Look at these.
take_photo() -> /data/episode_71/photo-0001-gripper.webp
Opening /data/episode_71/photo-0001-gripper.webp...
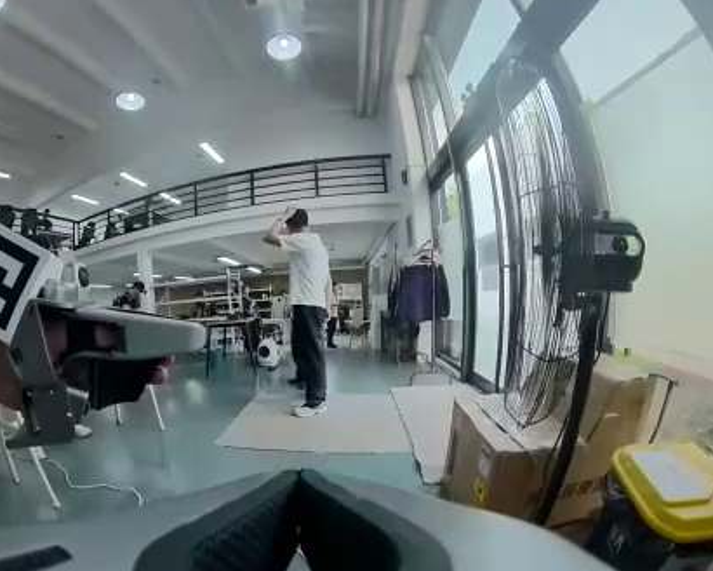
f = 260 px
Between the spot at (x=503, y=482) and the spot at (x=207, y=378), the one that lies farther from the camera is the spot at (x=207, y=378).
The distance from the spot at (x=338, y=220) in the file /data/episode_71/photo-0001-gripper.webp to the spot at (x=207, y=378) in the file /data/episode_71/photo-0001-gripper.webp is 3.32 metres.
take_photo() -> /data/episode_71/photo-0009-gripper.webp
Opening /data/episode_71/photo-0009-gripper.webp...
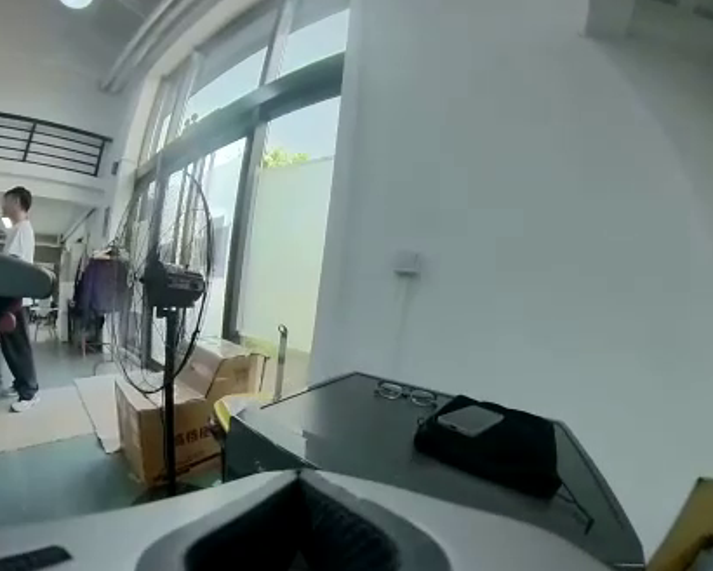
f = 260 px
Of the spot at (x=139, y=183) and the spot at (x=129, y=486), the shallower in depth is the spot at (x=129, y=486).
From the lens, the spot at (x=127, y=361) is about 2.38 metres away.
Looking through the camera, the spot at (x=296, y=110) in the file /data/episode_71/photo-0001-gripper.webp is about 4.60 metres away.
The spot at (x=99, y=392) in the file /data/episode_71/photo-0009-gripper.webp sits 1.48 metres from the camera.
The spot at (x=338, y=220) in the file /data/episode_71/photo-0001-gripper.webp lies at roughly 4.65 metres from the camera.
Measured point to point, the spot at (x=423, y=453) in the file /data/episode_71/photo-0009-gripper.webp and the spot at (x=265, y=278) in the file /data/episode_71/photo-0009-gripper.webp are 1.55 metres apart.
